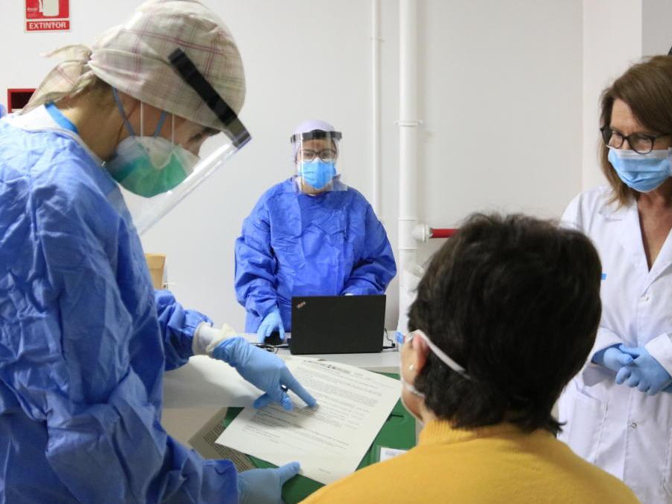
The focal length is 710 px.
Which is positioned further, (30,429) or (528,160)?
(528,160)

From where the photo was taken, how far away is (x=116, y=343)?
2.92 ft

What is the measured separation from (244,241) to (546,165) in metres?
1.59

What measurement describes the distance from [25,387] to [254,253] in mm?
1972

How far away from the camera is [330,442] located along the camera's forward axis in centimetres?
125

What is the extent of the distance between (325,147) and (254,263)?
0.55m

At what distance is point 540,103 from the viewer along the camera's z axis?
138 inches

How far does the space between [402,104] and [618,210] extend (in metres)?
1.87

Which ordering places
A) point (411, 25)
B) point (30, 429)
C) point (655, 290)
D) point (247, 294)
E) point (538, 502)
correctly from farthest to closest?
point (411, 25) > point (247, 294) > point (655, 290) > point (30, 429) > point (538, 502)

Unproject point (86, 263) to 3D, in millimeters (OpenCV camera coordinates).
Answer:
(-305, 14, 861)

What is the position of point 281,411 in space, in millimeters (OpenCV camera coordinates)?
(-103, 299, 1339)

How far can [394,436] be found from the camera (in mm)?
1283

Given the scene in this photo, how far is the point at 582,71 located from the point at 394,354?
7.34 ft

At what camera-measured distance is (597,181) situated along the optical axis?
340 cm

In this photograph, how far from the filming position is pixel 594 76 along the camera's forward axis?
134 inches

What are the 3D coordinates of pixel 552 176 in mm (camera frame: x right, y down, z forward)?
(1061, -370, 3554)

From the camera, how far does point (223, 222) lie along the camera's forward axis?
3434mm

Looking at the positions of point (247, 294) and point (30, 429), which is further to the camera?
point (247, 294)

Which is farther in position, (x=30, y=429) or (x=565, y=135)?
(x=565, y=135)

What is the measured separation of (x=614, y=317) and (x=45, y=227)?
123 centimetres

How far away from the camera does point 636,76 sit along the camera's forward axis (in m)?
1.53

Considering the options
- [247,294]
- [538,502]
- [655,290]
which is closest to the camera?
[538,502]

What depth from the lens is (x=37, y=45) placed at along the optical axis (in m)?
3.33
